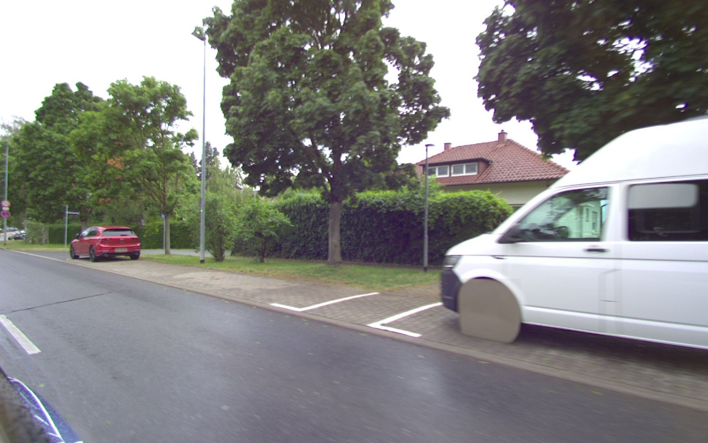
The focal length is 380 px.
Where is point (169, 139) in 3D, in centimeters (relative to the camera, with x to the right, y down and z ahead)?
(-974, -419, 1986)

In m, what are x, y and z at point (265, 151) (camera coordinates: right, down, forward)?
(-2.31, -1.78, 9.93)

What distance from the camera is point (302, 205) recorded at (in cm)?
1787

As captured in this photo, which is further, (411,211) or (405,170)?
(411,211)

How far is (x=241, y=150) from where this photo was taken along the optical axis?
414 inches

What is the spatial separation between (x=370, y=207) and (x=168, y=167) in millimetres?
10334

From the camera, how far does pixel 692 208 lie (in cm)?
363

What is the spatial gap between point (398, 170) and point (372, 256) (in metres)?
5.55

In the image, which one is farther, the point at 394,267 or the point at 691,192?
the point at 394,267

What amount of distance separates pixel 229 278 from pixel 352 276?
3.36 m

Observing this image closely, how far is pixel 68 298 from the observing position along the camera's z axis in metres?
7.76

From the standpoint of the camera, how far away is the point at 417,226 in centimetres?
1556

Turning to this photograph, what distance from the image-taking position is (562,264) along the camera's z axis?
13.8 feet

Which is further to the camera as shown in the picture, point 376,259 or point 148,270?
point 376,259

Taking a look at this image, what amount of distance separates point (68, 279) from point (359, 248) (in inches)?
403

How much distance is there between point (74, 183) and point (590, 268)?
33230 mm

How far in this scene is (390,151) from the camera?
10192 millimetres

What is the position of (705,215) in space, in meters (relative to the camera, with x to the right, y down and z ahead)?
(3.20, -0.05, 3.53)

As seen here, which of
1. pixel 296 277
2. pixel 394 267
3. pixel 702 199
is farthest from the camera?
pixel 394 267

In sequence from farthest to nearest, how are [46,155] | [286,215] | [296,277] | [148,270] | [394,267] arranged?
[46,155] > [286,215] > [394,267] > [148,270] > [296,277]

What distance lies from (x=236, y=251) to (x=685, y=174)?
72.8ft

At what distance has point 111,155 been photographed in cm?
1942

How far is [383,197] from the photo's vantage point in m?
15.5
